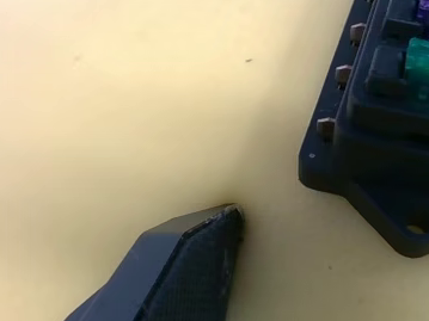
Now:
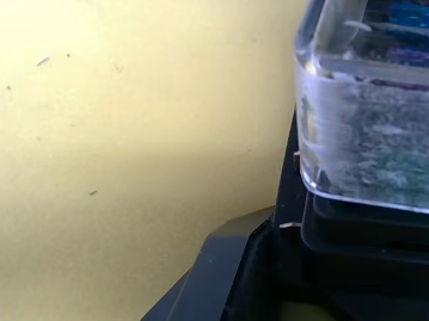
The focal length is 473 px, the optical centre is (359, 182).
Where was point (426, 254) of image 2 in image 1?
moved
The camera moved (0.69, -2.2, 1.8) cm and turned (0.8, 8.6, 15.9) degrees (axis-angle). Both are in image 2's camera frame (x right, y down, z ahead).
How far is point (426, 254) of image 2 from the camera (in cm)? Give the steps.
Same point in image 1: it moved, so can't triangulate
Depth: about 7.7 cm
